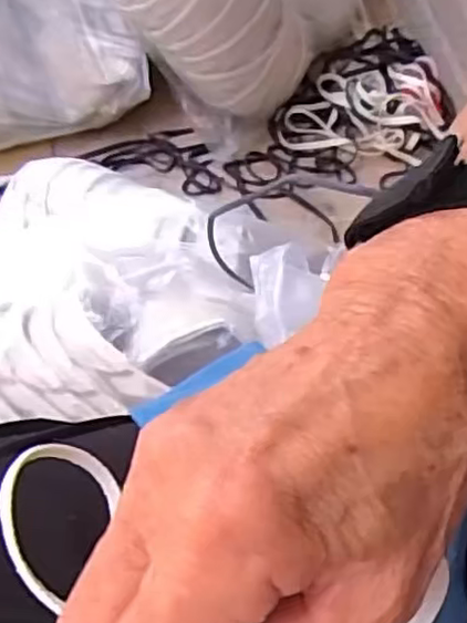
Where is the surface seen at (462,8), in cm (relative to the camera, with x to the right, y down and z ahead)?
(28.4, -36.6, 94.7)

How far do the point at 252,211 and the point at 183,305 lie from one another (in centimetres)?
35.3

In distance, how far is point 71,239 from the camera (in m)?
0.707

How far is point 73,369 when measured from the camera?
2.021 ft

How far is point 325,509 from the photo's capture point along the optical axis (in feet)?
0.452

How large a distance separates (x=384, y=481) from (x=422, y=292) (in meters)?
0.051

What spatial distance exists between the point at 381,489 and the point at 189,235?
585 mm

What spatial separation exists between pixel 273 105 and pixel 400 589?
927mm

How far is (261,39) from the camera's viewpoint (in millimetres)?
947

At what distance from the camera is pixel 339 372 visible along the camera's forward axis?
0.156 meters

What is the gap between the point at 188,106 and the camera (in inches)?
40.02

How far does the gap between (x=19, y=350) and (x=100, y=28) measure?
52.4 cm

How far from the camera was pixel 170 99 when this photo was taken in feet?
3.418

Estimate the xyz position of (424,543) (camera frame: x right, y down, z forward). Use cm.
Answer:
(4.1, 5.0, 14.8)

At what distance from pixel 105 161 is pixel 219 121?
6.36 inches

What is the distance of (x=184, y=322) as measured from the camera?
24.21 inches

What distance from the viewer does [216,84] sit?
37.42 inches

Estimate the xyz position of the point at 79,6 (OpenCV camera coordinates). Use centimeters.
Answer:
(-18.9, -37.1, 98.3)
